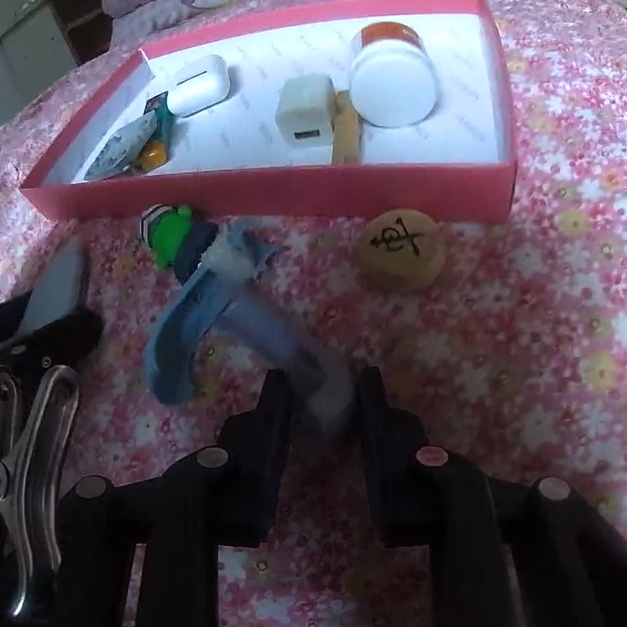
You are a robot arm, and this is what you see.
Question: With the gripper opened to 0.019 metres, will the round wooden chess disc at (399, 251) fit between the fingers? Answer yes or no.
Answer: no

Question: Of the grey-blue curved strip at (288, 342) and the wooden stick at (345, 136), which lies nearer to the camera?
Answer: grey-blue curved strip

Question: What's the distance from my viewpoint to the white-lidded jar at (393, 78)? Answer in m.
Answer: 0.161

